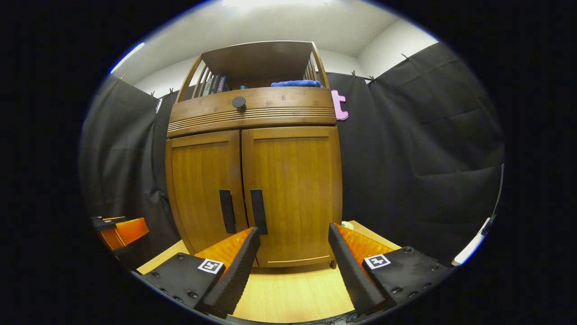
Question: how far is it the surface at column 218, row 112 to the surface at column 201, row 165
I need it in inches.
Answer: 7.5 in

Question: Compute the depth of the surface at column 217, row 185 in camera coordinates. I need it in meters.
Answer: 0.371 m

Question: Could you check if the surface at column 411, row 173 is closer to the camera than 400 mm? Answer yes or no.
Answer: No

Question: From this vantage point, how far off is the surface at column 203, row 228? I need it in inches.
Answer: 14.3 in

